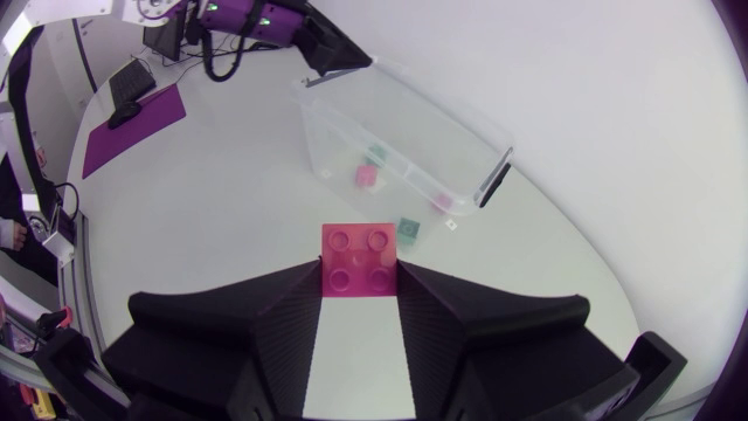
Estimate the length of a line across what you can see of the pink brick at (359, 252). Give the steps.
Actual size ≈ 3.0 cm
Opposite edges: (359, 223), (359, 296)
Apparent size = 296 − 223 = 73 px
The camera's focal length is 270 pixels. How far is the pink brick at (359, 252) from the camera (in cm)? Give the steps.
Depth = focal length × actual size ÷ apparent size = 270 × 3.0 ÷ 73 = 11.1 cm
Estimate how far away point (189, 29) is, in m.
0.18
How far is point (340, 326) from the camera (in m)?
0.32
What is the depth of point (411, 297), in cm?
7.9
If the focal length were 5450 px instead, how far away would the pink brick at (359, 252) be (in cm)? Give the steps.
Depth = focal length × actual size ÷ apparent size = 5450 × 3.0 ÷ 73 = 224.0 cm
